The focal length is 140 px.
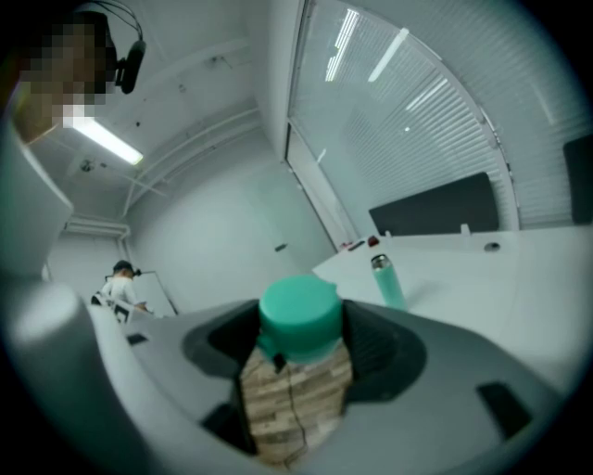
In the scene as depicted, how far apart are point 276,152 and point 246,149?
0.673 metres

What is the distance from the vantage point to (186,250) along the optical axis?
228.9cm

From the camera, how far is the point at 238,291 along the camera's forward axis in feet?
7.696

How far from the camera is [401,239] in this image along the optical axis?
0.800 meters

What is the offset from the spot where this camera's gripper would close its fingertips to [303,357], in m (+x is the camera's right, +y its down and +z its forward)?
(0.010, 0.029, -0.032)

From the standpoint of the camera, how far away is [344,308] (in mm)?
88

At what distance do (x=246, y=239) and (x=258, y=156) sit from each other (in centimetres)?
170.1

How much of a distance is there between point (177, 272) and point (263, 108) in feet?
11.401

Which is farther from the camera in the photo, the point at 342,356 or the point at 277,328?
the point at 342,356

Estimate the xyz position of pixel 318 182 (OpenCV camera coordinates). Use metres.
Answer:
(0.391, -0.992, 2.623)

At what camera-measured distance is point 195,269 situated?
2.283 metres

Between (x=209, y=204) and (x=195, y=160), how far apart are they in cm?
108.5

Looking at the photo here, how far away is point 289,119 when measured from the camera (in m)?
1.391

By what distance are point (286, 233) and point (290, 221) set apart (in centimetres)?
21.6

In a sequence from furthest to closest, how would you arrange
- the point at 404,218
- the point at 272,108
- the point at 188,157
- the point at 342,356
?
the point at 188,157 > the point at 272,108 > the point at 342,356 > the point at 404,218

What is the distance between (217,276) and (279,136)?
2.700 m

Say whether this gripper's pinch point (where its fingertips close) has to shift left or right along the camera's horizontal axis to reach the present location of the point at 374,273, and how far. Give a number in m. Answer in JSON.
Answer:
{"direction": "right", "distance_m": 0.225}

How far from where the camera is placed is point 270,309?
0.082m

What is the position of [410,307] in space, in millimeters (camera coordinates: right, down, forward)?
(354, 236, 342)

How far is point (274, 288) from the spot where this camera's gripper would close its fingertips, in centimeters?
1.9

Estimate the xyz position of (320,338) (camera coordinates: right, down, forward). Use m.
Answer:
(0.014, 0.066, 0.075)

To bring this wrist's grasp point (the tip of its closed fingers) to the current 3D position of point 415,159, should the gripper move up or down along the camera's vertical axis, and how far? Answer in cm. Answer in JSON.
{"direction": "up", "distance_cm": 42.3}

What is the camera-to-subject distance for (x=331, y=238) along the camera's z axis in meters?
2.442

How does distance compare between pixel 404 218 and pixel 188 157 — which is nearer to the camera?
pixel 404 218

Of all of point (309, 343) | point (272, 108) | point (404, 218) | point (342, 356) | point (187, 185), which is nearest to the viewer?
point (309, 343)

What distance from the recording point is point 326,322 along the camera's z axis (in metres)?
0.077
